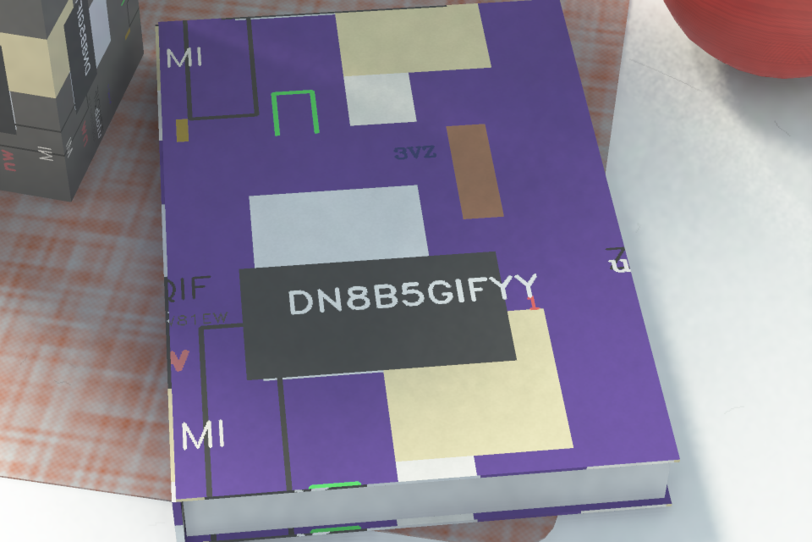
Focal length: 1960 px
Looking through the camera, the point at x=603, y=509 is about 19.0in away.
The book at x=395, y=278 lies at roughly 20.1in from the camera.
In camera coordinates, the point at x=290, y=378 has a depth of 19.2in.
From where the picture was taken, the point at x=513, y=5 is about 23.3in away.
Ranking the point at x=166, y=63 and the point at x=677, y=510 by depth, the farther comes out as the point at x=166, y=63.
The camera is separated from the point at x=346, y=203 by 20.9in.
